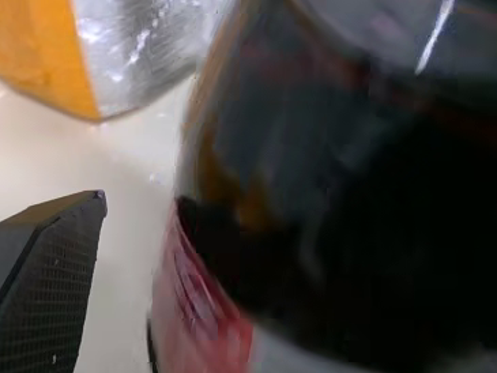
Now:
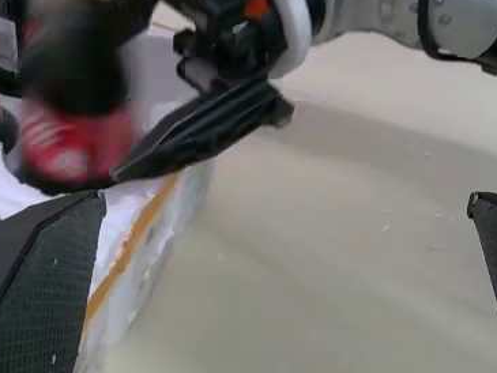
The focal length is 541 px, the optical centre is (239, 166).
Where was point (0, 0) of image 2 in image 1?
out of view
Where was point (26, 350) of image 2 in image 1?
on the gripper
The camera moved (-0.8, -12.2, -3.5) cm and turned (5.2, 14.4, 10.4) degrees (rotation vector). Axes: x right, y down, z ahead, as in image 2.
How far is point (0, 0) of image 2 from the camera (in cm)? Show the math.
Same point in image 1: out of view, so can't triangulate
Estimated depth ≈ 30.2 cm
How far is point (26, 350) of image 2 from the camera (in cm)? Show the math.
Same point in image 1: it moves with the camera, so can't triangulate
Estimated depth ≈ 6.8 cm
